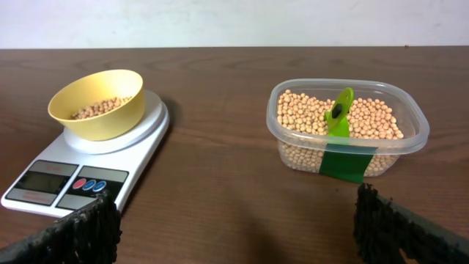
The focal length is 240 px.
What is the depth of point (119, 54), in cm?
61.3
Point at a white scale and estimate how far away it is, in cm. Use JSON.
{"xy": [82, 167], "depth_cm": 29.2}
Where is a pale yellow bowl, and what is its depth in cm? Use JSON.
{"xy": [111, 83], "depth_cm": 35.4}
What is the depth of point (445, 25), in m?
0.49
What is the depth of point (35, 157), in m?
0.35
